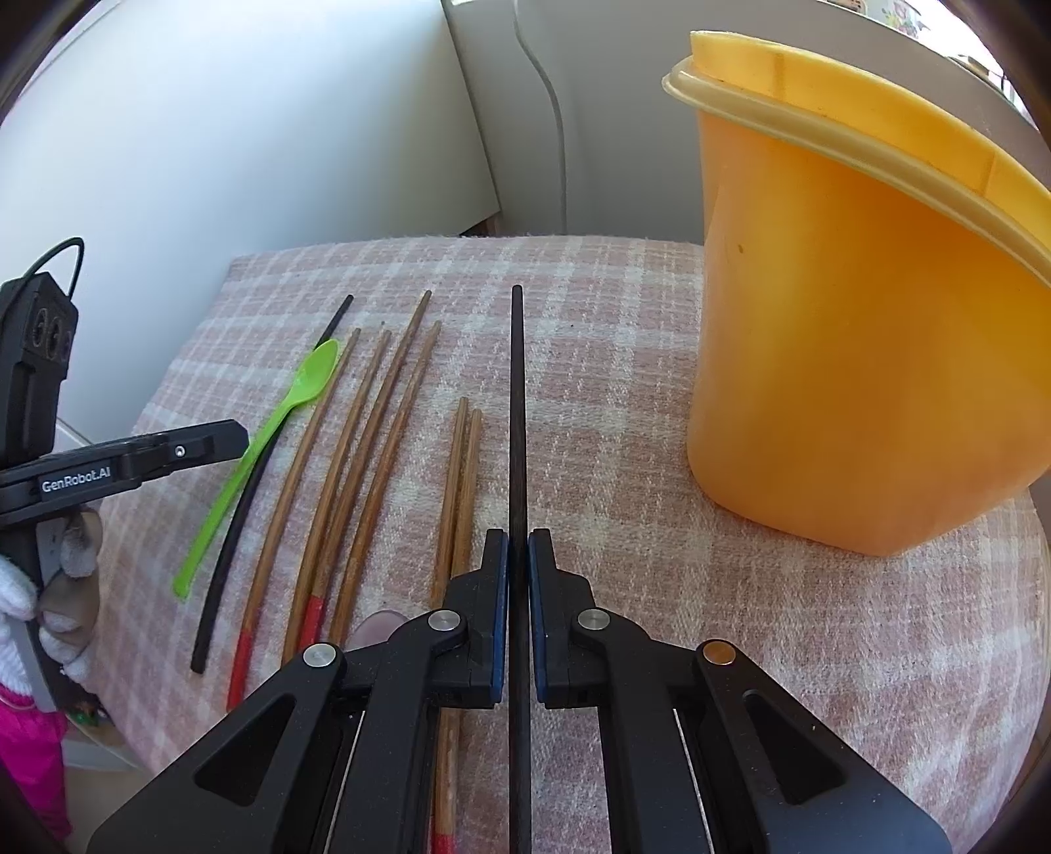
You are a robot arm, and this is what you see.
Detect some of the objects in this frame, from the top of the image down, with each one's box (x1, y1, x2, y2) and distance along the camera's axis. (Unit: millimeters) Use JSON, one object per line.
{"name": "brown wooden chopstick", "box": [328, 321, 441, 648], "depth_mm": 139}
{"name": "brown wooden chopstick", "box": [282, 329, 391, 663], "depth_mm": 162}
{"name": "green plastic spoon", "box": [173, 340, 339, 599], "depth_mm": 208}
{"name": "brown wooden chopstick", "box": [430, 397, 469, 610], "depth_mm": 151}

